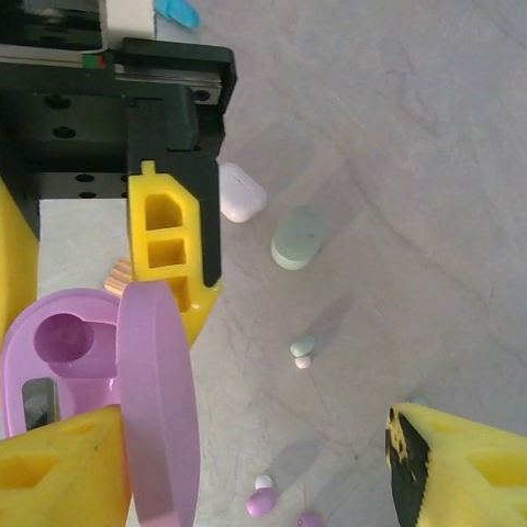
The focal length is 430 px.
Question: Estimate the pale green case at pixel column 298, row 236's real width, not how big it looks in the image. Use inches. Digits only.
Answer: 1.6

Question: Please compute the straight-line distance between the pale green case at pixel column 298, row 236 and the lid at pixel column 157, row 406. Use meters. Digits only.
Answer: 0.302

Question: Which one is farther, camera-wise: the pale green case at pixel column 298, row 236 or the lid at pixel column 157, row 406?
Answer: pale green case

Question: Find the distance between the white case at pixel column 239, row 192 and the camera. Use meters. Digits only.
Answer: 0.396

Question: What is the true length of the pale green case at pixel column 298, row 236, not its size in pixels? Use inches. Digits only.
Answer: 2.4

